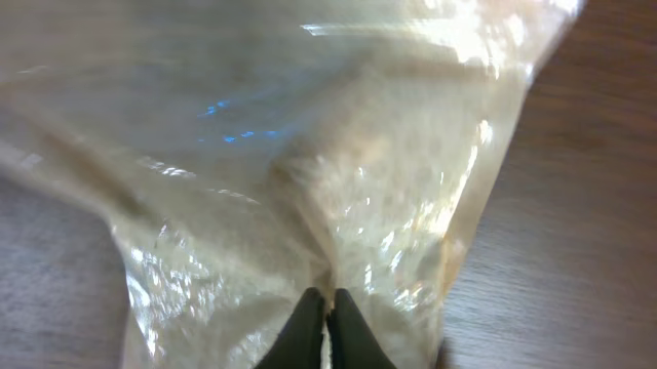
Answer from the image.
> How far is it from the fingertips to the bag @ (277, 132)? Round it.
Distance from the claw tips to the bag @ (277, 132) is estimated at 6 centimeters.
